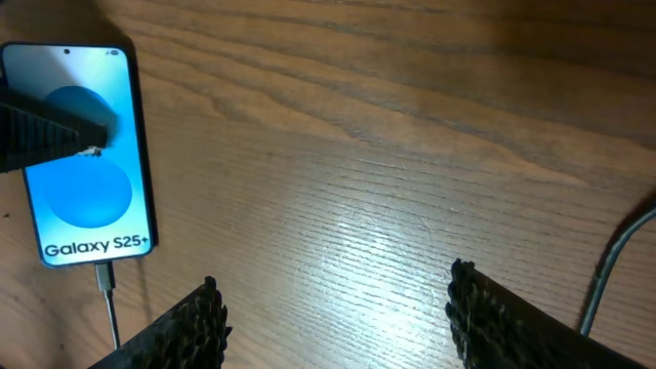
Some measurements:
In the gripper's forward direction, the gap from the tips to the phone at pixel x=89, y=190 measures 6 in.
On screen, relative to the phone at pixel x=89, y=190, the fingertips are lower.
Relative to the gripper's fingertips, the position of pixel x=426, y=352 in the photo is lower.
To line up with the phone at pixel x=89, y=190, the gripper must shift left.
